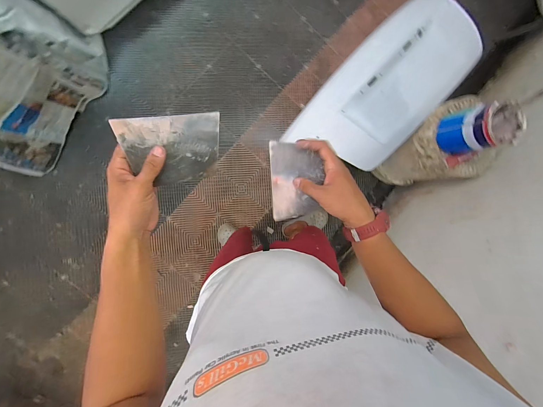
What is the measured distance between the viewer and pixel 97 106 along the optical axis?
4.478 feet

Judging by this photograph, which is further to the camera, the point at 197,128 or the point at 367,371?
the point at 197,128

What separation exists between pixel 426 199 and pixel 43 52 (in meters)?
1.84

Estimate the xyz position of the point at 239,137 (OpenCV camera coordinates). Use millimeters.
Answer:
(-187, -392, 1434)

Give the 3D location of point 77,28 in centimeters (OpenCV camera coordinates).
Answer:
(-82.3, -74.8, 105.3)

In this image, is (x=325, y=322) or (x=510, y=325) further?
(x=510, y=325)

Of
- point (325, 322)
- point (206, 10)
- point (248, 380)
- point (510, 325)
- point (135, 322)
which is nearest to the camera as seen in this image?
point (248, 380)

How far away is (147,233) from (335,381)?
0.31 metres

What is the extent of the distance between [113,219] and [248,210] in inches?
44.35

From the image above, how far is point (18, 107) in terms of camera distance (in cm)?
101.9

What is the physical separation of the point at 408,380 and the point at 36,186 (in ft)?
5.72

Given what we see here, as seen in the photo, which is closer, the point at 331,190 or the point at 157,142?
the point at 157,142

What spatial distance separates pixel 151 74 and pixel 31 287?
1.32 metres

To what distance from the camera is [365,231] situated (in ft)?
1.28

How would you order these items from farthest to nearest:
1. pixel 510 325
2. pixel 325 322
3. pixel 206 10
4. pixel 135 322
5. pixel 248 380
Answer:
pixel 206 10
pixel 510 325
pixel 135 322
pixel 325 322
pixel 248 380

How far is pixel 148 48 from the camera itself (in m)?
1.33

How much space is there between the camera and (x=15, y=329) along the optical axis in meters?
1.37

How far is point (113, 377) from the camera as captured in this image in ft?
1.04

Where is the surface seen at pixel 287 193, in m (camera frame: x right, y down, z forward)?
(0.031, -0.020, 0.459)

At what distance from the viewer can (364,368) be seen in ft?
0.74

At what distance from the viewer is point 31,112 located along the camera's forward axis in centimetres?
108.1

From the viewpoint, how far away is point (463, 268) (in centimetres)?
85.5

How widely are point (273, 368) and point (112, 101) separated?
1.63 meters
